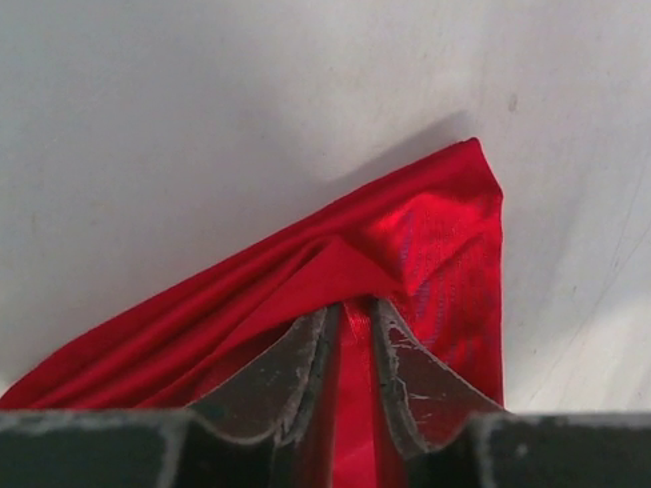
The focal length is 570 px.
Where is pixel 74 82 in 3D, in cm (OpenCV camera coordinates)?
(-4.5, -2.9, 10.6)

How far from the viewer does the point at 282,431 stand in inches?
2.59

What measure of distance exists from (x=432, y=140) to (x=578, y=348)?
0.679 ft

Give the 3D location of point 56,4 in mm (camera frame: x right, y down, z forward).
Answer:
(-45, -41, 99)

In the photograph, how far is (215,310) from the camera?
14.2cm

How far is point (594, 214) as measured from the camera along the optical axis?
10.11 inches

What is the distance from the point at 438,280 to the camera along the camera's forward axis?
0.181 metres

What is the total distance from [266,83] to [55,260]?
0.190ft

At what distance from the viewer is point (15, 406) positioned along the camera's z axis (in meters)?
0.123

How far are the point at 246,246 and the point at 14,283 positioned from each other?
5.1cm

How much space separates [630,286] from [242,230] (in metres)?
0.270

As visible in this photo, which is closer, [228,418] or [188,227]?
[228,418]

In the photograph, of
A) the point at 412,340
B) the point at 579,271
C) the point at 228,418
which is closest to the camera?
the point at 228,418

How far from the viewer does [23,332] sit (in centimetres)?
12.1

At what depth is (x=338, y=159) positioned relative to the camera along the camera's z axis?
15.1 cm

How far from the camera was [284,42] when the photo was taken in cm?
12.7

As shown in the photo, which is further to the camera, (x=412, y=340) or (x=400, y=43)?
(x=400, y=43)

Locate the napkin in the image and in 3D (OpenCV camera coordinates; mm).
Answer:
[431, 239], at (32, -1, 173)
